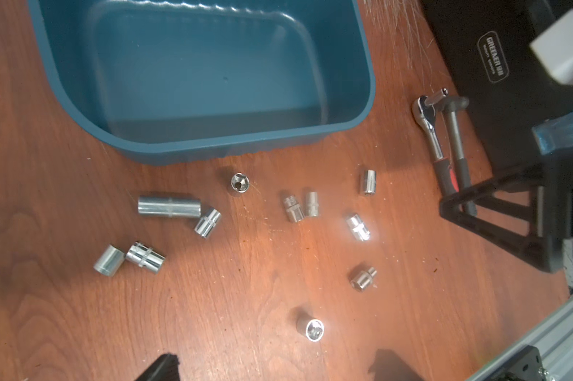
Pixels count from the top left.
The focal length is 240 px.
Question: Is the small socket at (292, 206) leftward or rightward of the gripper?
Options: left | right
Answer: right

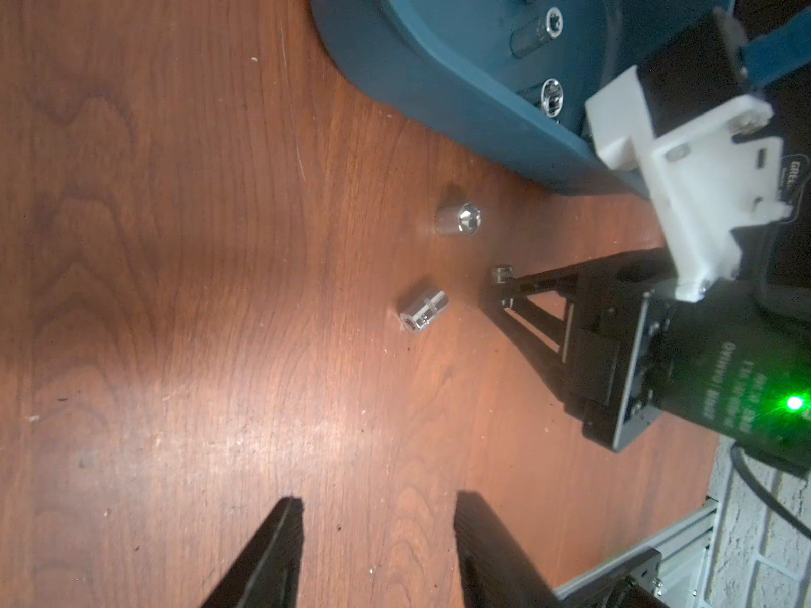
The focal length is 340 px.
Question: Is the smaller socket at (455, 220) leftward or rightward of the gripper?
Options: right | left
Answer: right

